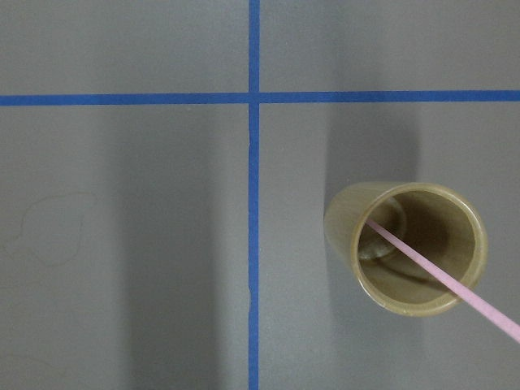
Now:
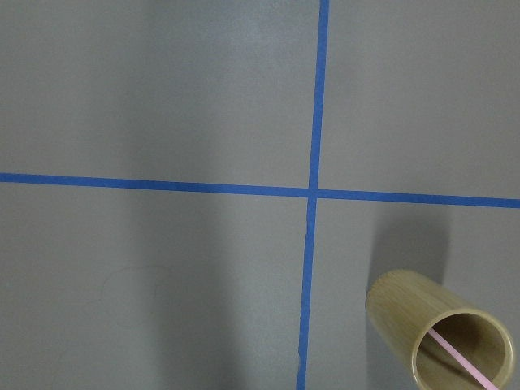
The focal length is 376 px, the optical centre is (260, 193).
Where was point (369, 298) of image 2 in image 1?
[325, 216]
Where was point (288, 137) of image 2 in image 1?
[220, 34]
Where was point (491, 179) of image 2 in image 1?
[464, 67]
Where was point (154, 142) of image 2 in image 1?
[70, 50]
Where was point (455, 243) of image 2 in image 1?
[426, 147]
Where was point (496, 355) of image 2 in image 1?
[464, 247]
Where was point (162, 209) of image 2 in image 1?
[83, 126]
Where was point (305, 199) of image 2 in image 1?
[246, 105]
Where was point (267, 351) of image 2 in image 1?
[212, 285]
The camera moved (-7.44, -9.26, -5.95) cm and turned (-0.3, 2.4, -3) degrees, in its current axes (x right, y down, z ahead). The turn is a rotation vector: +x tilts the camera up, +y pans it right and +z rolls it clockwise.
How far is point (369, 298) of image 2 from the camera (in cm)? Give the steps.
Same point in image 1: (325, 216)
Lens distortion: small
Corrected for the turn = (325, 216) rotated by (0.3, -2.4, 3) degrees = (308, 217)
Parallax in y = 217 - 298 = -81 px
Pixels from centre = 217 - 193 = 24 px
Depth = (focal length × move down - pixels from centre × move ahead) / parallax = (376 × (-9.26) - 24 × (-5.95)) / (-81) = (-3481.76 - (-142.8)) / (-81) = -3338.96 / (-81) = 41.2 cm
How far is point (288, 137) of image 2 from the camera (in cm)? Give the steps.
Same point in image 1: (220, 34)
Lens distortion: small
Corrected for the turn = (220, 34) rotated by (0.3, -2.4, 3) degrees = (212, 29)
Parallax in y = 29 - 137 = -108 px
Pixels from centre = 29 - 193 = -164 px
Depth = (focal length × move down - pixels from centre × move ahead) / parallax = (376 × (-9.26) - (-164) × (-5.95)) / (-108) = (-3481.76 - 975.8) / (-108) = -4457.56 / (-108) = 41.3 cm
